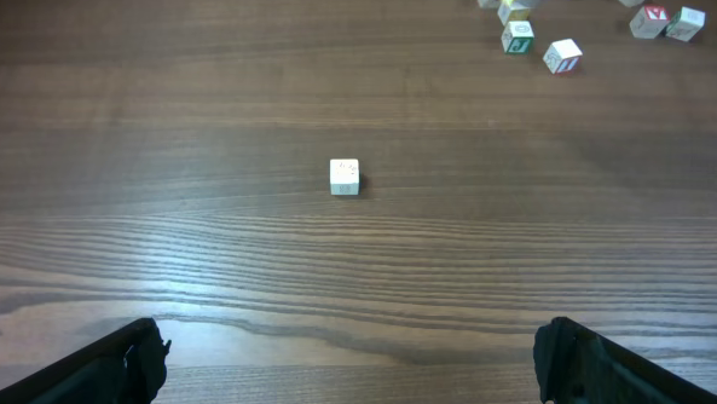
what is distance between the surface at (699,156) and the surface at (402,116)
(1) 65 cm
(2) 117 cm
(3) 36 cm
3
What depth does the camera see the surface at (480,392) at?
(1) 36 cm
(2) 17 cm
1
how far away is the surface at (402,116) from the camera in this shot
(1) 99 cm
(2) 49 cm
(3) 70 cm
2
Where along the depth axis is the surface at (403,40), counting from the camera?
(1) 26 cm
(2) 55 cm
2
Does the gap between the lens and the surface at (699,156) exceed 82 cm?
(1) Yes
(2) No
2
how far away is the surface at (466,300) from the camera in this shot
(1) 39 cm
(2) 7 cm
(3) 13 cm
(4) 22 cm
1
